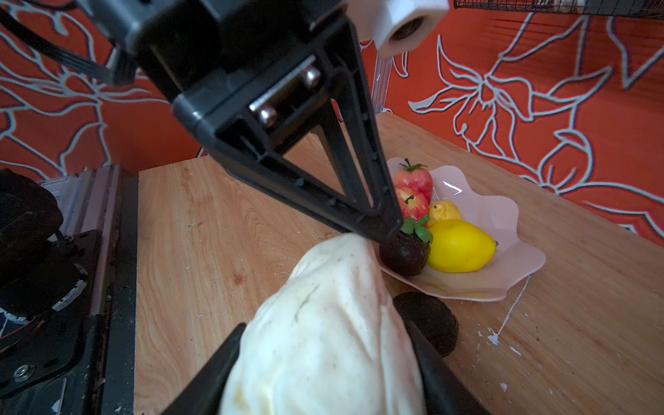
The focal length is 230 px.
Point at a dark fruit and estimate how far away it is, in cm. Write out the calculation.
Location: (404, 251)
Opposite edges: (391, 269), (417, 236)
Size in the image = sqrt((417 - 391)**2 + (269 - 236)**2) = 42 px
Real size ~ 4.9 cm
Distance from the camera = focal length * real size / size in the image = 230 * 4.9 / 42 = 26.8 cm
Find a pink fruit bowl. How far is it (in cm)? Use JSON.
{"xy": [492, 212], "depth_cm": 35.0}
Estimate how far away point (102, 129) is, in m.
0.48
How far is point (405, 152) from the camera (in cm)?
58.5
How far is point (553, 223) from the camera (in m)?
0.40
